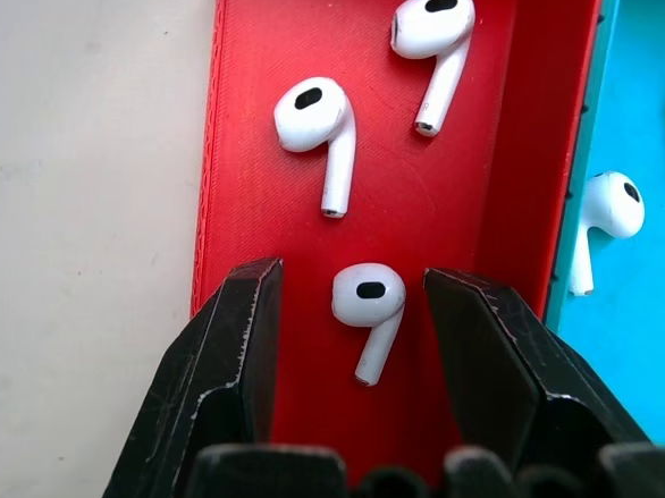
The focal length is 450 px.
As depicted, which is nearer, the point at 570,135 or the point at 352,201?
the point at 570,135

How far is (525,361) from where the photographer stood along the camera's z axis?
6.6cm

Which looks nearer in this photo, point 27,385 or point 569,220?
point 569,220

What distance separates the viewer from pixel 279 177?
4.35 inches

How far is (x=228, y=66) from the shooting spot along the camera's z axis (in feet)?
0.36

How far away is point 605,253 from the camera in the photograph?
4.74 inches

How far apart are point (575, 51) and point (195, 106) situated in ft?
0.28

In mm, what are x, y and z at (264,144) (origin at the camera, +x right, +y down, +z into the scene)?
(-17, -26, 110)

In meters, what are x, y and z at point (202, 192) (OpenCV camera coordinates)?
(-0.031, -0.014, 0.107)

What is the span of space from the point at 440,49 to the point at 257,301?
0.07 m

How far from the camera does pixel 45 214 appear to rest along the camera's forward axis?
0.363 ft

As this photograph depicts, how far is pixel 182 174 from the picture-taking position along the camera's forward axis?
111 mm

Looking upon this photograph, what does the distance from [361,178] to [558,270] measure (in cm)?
4.9

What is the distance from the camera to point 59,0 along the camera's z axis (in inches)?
4.29

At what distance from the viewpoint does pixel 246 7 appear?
0.11 meters

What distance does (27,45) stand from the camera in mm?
109

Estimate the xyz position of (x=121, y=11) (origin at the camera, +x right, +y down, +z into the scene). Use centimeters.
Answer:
(-5.2, -5.9, 11.0)

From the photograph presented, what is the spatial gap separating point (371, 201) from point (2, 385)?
10.4 cm

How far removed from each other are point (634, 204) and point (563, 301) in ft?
0.13

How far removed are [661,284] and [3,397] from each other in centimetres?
17.5

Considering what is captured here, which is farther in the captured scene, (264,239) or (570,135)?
(264,239)
